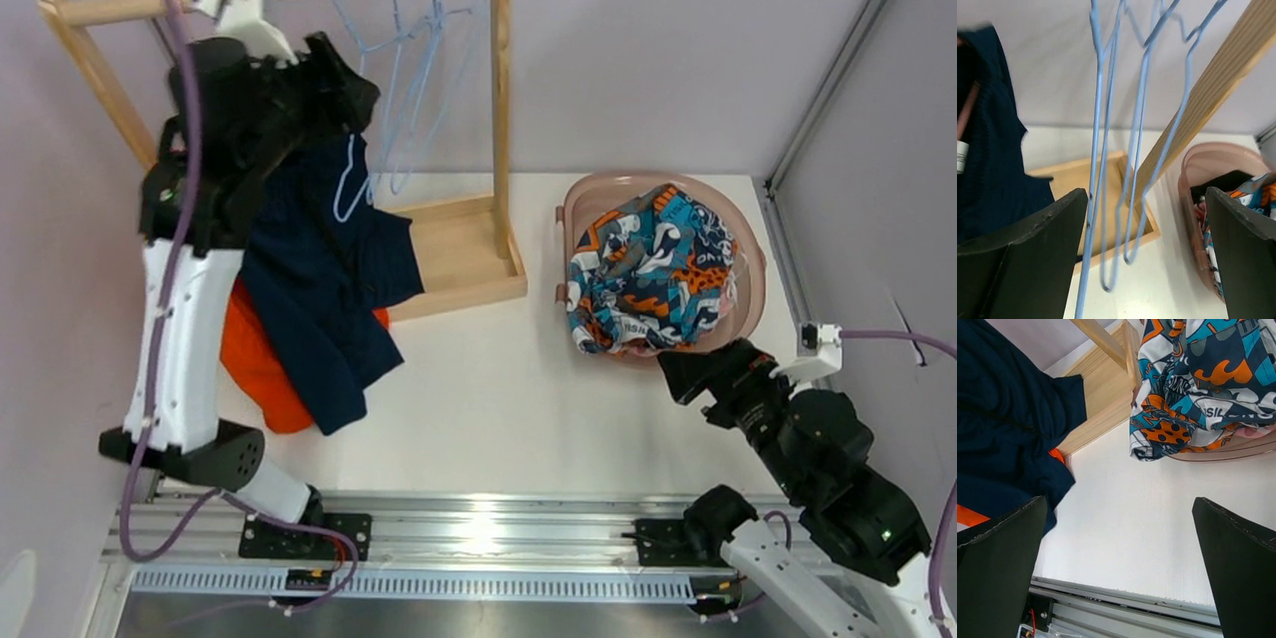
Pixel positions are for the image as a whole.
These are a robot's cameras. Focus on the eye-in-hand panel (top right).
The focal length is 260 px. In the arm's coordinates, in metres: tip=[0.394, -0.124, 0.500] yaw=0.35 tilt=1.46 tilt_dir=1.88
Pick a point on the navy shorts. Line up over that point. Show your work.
Navy shorts: pixel (983, 159)
Spot straight below the gripper: (1063, 290)
Error right in the picture ≈ -0.120 m
Error up in the picture ≈ 0.074 m
Picture right, in the arm's axes = (cos(yaw), sin(yaw)) = (cos(0.35), sin(0.35)) = (0.939, 0.343)
Picture up, in the arm's axes = (-sin(yaw), cos(yaw)) = (-0.343, 0.939)
Move = error right × picture right + error up × picture up = -0.120 × (0.939, 0.343) + 0.074 × (-0.343, 0.939) = (-0.138, 0.028) m
Goal = tip + move = (0.394, -0.124) + (-0.138, 0.028) = (0.256, -0.096) m
Distance to move = √((-0.138)² + 0.028²) = 0.141 m
Lined up before moving (within 0.02 m)? 0.141 ≥ 0.02, so no
